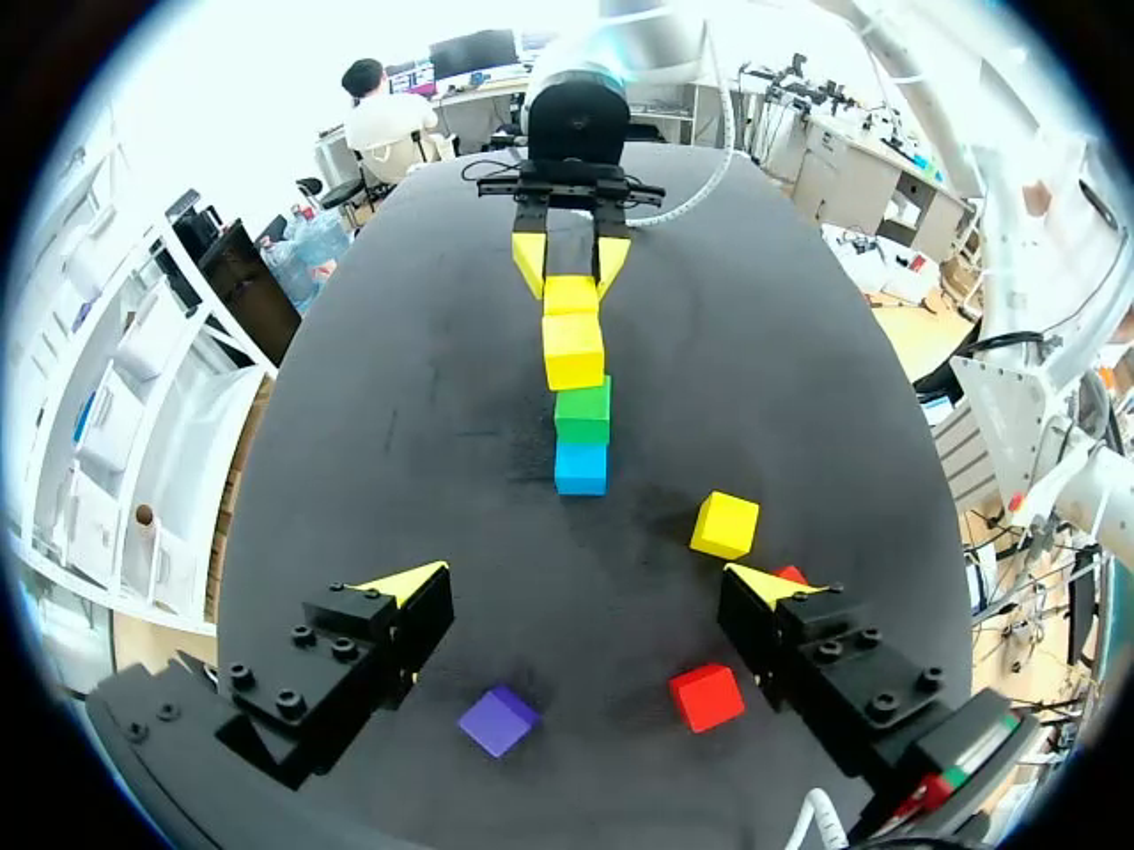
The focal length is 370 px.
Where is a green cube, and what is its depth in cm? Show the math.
Position in the image: (580, 408)
Endpoints: (555, 409), (610, 409)
Size in the image = 610 - 555 = 55 px
Physical size ≈ 3.0 cm
Distance = focal length × physical size / size in the image = 370 × 3.0 / 55 = 20.2 cm
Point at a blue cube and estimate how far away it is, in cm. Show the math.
Position in the image: (580, 464)
Endpoints: (555, 468), (606, 468)
Size in the image = 606 - 555 = 51 px
Physical size ≈ 3.0 cm
Distance = focal length × physical size / size in the image = 370 × 3.0 / 51 = 21.8 cm
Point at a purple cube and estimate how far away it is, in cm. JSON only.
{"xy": [498, 721], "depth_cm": 14.9}
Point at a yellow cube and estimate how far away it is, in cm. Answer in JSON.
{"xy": [727, 521], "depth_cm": 20.0}
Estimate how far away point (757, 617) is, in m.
0.076
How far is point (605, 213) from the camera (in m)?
0.220
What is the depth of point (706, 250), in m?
0.371
